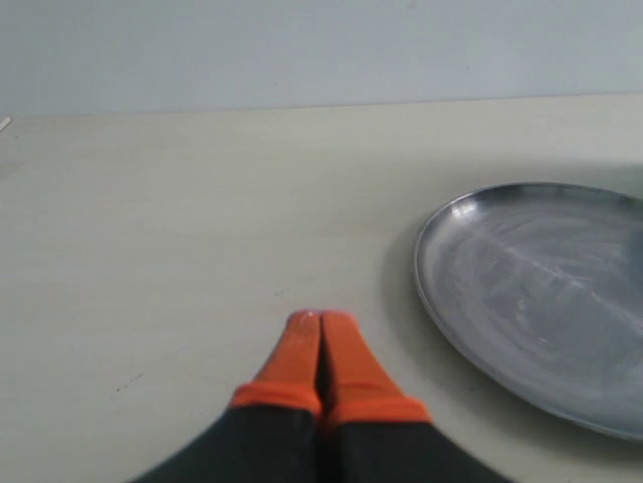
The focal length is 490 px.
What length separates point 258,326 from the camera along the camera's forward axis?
1.142 feet

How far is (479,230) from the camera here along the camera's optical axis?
0.429m

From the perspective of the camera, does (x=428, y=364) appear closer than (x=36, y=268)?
Yes

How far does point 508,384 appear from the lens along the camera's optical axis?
29.8 centimetres

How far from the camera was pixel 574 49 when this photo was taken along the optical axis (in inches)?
25.18

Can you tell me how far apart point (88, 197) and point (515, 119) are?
1.638 feet

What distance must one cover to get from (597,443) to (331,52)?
500mm

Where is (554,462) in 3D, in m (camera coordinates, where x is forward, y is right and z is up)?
(0.266, 0.125, -0.129)

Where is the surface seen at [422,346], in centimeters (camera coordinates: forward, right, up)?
(33.0, 6.9, -8.5)

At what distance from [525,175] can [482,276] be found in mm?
174

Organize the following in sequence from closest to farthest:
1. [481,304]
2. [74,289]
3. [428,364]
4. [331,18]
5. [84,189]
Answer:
[428,364] < [481,304] < [74,289] < [84,189] < [331,18]

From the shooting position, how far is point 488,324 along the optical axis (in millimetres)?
345

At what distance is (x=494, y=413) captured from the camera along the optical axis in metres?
0.290

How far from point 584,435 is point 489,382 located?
2.16 inches

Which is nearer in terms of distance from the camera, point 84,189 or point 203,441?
point 203,441

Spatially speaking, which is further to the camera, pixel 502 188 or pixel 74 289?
pixel 502 188

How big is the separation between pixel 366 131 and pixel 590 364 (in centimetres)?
36.6

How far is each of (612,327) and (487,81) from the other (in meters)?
0.408

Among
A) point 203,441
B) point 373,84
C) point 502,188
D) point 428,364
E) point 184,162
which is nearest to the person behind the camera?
point 203,441

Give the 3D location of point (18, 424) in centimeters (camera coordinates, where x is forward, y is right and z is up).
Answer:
(29.2, -17.6, -12.0)

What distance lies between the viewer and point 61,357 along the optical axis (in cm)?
33.0

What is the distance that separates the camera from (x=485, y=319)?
34.8 cm

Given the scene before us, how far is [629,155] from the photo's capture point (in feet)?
1.761
